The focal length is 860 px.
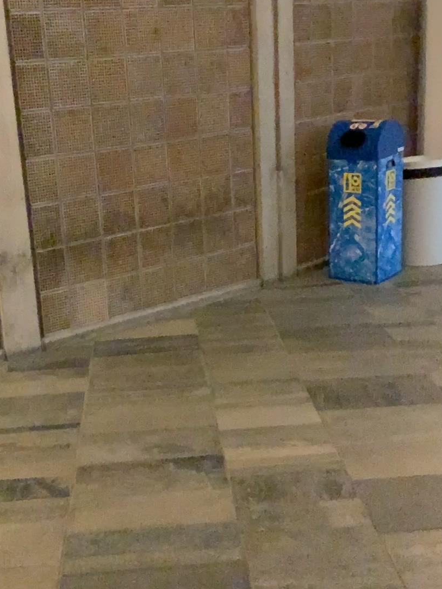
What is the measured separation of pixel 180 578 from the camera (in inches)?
106

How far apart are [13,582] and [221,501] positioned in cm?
80

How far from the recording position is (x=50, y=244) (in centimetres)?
478

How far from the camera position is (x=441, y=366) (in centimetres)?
430

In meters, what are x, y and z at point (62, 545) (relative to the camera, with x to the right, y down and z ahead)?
(-0.53, 0.85, 2.90)

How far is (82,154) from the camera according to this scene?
189 inches

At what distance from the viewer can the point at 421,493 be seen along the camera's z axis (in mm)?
3137

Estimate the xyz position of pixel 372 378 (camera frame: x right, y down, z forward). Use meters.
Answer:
(0.72, 0.40, 4.20)

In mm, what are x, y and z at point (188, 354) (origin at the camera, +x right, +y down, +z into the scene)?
(-172, 320, 4613)

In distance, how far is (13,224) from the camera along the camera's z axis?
4.55m

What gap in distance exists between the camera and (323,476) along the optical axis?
3289 mm

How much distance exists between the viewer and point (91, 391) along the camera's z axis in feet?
13.8

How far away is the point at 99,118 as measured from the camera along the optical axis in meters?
4.83
